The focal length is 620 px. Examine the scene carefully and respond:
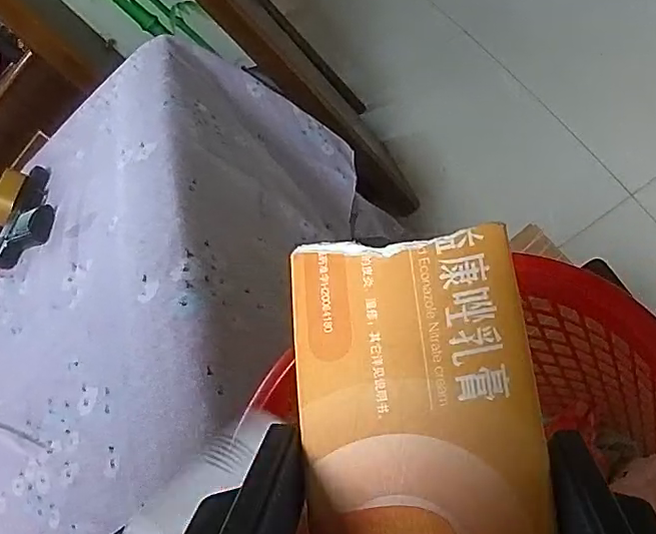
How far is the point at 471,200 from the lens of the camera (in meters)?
1.327

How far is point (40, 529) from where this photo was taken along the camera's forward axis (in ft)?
1.297

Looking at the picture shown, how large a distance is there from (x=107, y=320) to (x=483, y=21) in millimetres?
1522

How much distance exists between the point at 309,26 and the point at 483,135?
1.108 meters

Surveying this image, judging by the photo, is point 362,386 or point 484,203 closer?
point 362,386

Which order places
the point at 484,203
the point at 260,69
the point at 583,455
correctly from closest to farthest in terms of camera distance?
the point at 583,455 → the point at 260,69 → the point at 484,203

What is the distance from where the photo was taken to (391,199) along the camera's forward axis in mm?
1367

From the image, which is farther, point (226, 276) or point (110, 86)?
point (110, 86)

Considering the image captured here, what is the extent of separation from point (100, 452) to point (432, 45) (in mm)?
1594

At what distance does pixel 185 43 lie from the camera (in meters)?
0.773

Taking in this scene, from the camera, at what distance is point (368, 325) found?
0.120 meters

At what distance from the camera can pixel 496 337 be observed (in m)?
0.111

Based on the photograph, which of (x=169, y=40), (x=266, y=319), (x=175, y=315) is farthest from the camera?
(x=169, y=40)

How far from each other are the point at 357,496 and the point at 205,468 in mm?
229

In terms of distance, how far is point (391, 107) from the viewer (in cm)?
167.0

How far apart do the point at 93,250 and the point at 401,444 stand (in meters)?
0.486

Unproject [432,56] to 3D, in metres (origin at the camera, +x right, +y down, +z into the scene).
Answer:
(0.286, -0.605, 1.675)

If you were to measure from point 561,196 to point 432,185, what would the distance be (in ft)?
1.090

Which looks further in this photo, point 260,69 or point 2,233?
point 260,69

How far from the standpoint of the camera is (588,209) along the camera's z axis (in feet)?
3.719

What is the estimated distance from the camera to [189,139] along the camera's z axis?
568 mm

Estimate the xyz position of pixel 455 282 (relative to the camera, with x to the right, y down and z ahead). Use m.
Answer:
(0.025, 0.003, 0.118)

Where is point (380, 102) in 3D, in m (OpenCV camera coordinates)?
(0.141, -0.468, 1.710)
